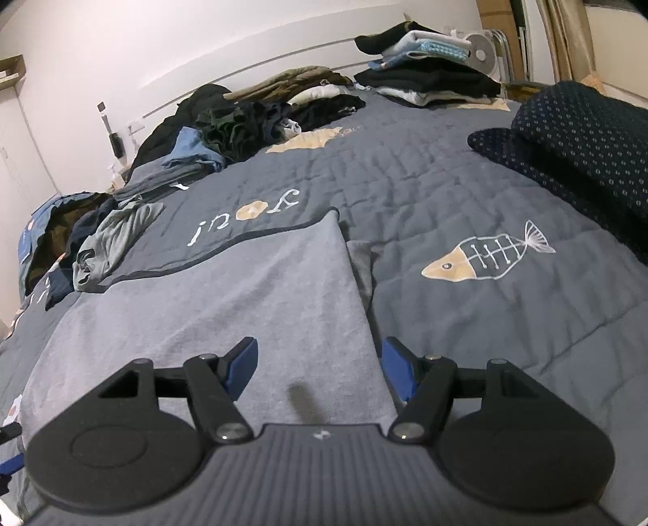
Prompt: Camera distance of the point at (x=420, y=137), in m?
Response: It's 0.548 m away.

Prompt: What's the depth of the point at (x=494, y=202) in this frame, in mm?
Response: Roughly 307 mm.

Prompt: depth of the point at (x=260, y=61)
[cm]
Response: Estimated at 140.6 cm.

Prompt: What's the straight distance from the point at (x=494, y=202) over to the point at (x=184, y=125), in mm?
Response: My estimate is 1466 mm.

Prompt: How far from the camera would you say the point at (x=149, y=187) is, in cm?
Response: I'd say 74.6 cm.

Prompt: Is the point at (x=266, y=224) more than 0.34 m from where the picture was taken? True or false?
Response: true

